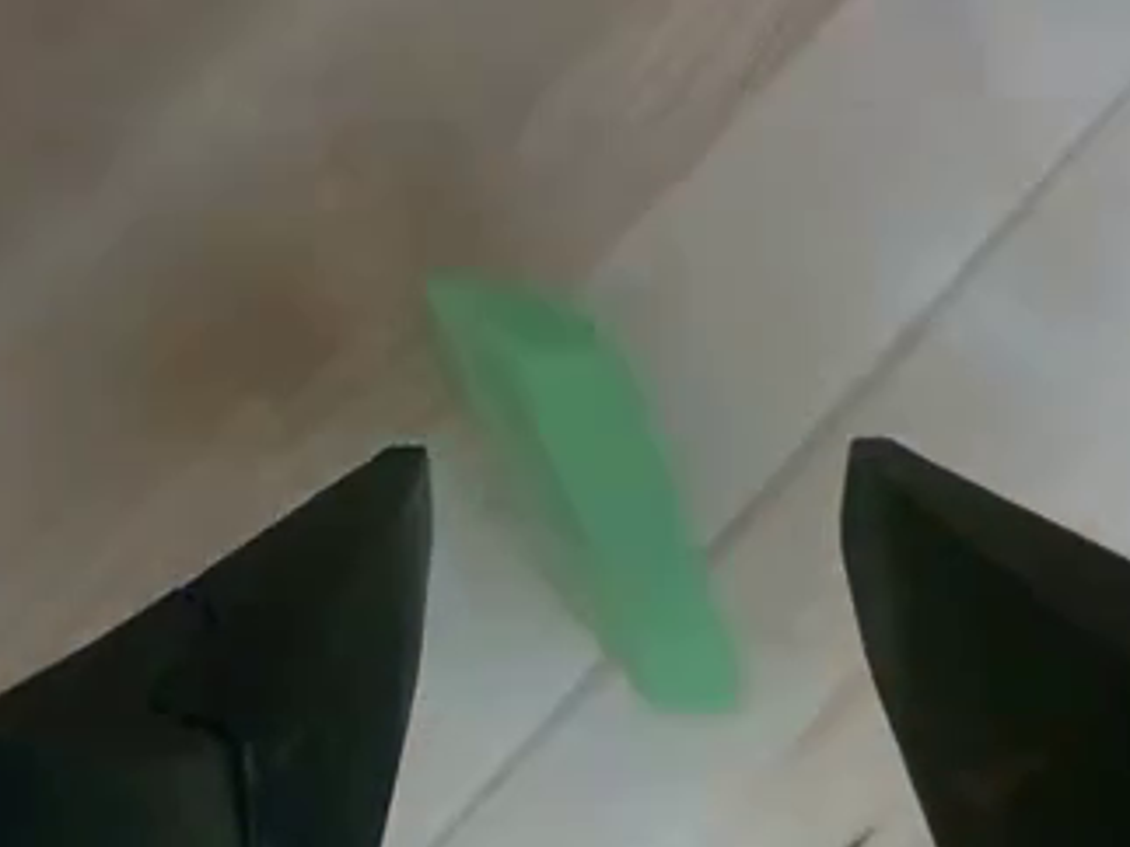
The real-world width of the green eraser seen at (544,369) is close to 2 cm.
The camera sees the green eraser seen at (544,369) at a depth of 13 cm.
